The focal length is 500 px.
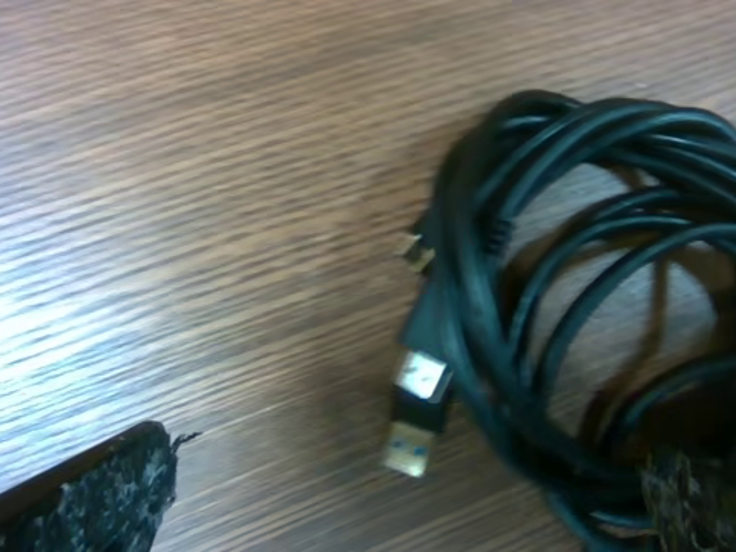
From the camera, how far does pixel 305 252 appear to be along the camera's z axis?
0.142 metres

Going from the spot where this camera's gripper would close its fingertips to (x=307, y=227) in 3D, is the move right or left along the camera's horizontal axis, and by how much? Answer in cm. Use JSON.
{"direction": "left", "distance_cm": 2.5}

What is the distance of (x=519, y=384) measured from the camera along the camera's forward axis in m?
0.116

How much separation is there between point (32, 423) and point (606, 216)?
16.7 cm

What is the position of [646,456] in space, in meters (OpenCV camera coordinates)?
(0.088, 0.057, 0.149)

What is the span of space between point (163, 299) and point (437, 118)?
0.092 m

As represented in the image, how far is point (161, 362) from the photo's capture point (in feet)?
0.452

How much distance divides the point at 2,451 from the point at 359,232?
107 mm

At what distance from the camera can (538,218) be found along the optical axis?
0.484ft

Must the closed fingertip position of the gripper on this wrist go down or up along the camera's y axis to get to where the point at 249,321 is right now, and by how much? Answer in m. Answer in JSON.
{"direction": "up", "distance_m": 0.022}

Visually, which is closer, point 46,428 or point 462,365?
point 462,365

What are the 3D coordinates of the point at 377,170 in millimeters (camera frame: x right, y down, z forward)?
(3, -30, 144)

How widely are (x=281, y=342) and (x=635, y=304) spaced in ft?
0.358

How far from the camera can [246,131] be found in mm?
141

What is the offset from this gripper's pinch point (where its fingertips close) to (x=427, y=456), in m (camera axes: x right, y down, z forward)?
(0.009, 0.018, 0.047)

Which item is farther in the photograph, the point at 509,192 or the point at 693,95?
the point at 693,95

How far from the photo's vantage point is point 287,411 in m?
0.140

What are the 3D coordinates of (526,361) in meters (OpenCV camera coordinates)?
(0.048, 0.026, 0.147)

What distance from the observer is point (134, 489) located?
8.7cm

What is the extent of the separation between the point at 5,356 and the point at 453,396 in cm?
11.7

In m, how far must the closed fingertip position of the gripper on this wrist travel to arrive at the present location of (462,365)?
0.027

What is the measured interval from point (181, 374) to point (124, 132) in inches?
2.62

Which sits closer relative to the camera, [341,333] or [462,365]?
[462,365]

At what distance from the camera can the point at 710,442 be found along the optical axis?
0.490 ft

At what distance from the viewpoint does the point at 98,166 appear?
13.8 cm
